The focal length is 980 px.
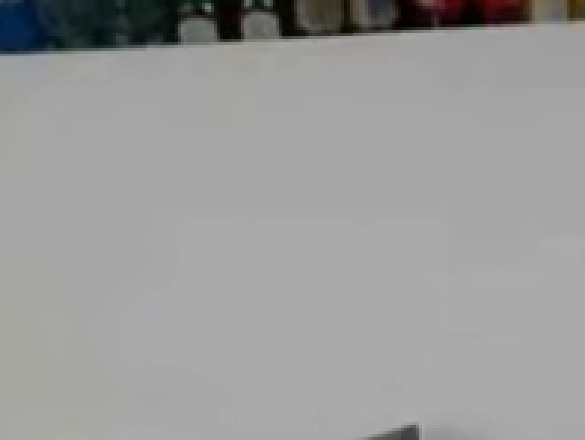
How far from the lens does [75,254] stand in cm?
32.9

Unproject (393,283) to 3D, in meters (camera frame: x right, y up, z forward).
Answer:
(0.030, -0.019, 0.292)

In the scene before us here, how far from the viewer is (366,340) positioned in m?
0.275

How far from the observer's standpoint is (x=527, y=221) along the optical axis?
0.309m

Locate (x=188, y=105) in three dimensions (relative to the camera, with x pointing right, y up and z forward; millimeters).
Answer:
(-37, 43, 392)

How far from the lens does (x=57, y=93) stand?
1.364 ft

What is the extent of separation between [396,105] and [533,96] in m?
0.052

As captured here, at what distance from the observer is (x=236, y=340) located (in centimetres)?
28.4

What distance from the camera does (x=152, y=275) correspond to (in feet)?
1.030

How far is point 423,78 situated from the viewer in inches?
15.30

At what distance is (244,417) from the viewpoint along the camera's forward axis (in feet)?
0.848

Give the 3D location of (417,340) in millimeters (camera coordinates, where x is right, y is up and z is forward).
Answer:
(35, -33, 271)

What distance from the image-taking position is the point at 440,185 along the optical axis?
33.0cm
